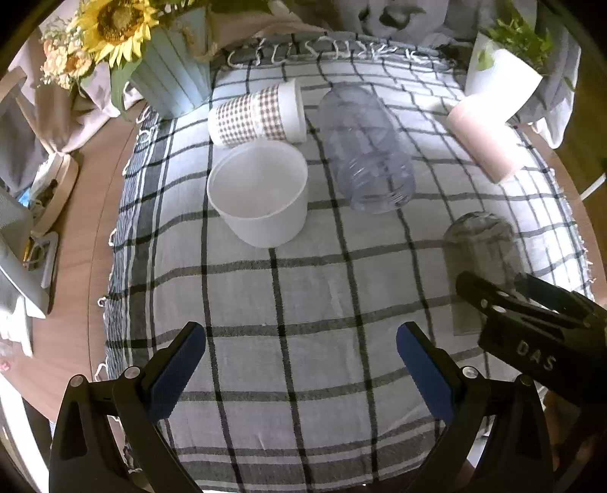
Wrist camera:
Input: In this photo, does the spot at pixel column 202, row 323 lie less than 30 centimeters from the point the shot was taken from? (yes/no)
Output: yes
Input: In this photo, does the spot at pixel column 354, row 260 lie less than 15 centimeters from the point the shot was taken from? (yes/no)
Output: no
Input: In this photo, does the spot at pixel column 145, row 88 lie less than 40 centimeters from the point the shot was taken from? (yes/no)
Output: yes
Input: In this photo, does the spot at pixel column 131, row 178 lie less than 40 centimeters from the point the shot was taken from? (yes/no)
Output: yes
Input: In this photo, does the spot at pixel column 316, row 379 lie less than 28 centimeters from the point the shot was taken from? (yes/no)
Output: yes
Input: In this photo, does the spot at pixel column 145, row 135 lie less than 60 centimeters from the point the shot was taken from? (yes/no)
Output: yes
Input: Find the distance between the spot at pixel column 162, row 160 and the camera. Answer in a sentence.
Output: Relative to the camera, the spot at pixel column 162, row 160 sits at a depth of 23.6 centimeters.
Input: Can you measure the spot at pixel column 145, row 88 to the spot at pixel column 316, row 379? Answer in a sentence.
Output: The 3D distance between the spot at pixel column 145, row 88 and the spot at pixel column 316, row 379 comes to 38.9 centimeters.
